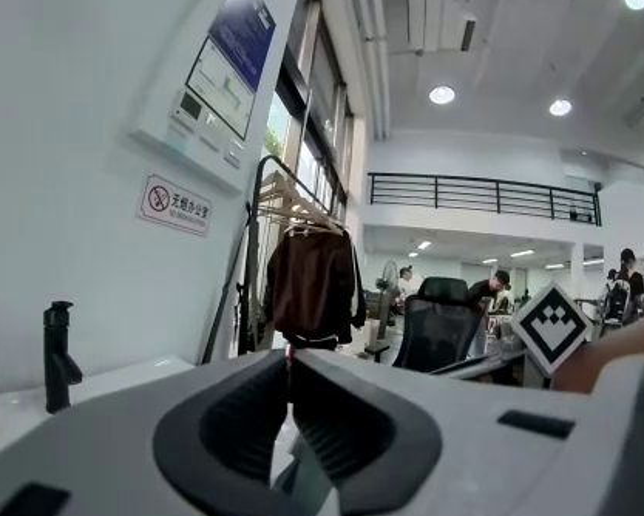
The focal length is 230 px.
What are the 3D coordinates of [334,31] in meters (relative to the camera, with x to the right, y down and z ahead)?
(0.334, -3.549, 2.757)

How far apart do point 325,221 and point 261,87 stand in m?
0.723

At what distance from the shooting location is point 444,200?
539.0cm

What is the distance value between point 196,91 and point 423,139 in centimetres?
646.8

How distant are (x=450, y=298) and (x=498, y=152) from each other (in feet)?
19.217

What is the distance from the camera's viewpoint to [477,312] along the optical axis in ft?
4.697

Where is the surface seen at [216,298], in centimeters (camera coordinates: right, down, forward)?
(-36.6, 15.1, 76.8)

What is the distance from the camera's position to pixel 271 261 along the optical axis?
5.058ft

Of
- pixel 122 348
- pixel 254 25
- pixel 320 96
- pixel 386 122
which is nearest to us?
pixel 122 348

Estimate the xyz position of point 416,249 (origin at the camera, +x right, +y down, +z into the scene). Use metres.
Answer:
(2.408, -0.192, 5.884)

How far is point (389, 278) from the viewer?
404.6 centimetres

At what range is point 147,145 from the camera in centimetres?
42.1

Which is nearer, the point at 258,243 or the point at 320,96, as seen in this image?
the point at 258,243

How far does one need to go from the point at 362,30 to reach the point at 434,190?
387.0 centimetres

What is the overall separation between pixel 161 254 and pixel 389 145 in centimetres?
639.2

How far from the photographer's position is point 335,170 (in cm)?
341.1

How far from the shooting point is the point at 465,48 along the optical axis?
2.810 m

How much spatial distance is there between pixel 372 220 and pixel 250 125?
17.040ft

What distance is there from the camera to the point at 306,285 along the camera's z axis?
4.746 ft

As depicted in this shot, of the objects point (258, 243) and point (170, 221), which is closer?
point (170, 221)

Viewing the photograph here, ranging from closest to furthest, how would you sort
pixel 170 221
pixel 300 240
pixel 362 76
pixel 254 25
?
pixel 170 221, pixel 254 25, pixel 300 240, pixel 362 76

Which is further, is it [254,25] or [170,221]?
[254,25]

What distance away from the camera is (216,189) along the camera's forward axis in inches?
27.37
